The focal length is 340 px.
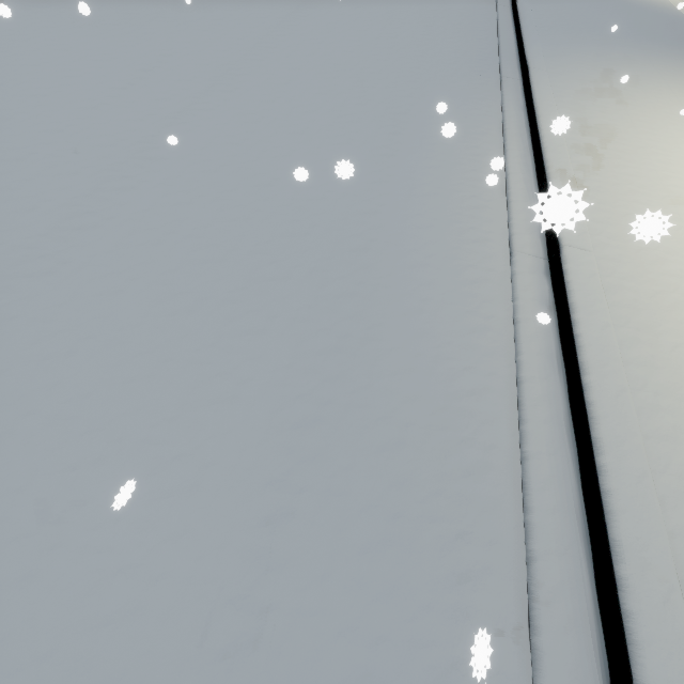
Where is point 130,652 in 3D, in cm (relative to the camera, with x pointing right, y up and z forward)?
(-109, -160, 177)

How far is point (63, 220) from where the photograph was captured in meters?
3.29

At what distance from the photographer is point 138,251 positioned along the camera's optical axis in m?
3.18

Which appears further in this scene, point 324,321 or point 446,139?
point 446,139

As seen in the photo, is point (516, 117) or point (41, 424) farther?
point (516, 117)

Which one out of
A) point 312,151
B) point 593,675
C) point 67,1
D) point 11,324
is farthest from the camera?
point 67,1

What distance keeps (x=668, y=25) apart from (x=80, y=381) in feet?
51.7

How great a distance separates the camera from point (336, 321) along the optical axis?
9.92 ft

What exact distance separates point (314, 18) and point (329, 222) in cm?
643

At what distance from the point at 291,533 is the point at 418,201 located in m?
3.73

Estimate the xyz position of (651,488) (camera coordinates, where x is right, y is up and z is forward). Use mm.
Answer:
(2030, -964, 2244)

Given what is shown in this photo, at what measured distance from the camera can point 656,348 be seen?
2.96 m

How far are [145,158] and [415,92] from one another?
4488 millimetres

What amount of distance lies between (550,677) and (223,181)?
191 inches

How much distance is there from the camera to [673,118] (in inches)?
230

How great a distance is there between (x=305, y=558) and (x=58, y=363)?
2.24 m

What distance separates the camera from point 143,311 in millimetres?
2842

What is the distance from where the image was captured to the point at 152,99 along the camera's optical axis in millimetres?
4660

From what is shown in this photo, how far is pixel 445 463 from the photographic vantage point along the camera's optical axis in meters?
2.48

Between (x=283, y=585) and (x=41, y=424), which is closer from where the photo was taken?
(x=283, y=585)

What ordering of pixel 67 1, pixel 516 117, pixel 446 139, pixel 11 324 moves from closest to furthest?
1. pixel 11 324
2. pixel 446 139
3. pixel 516 117
4. pixel 67 1

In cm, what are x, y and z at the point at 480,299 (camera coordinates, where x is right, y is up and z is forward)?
(137, 42, 338)

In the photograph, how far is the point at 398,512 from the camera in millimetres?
2275
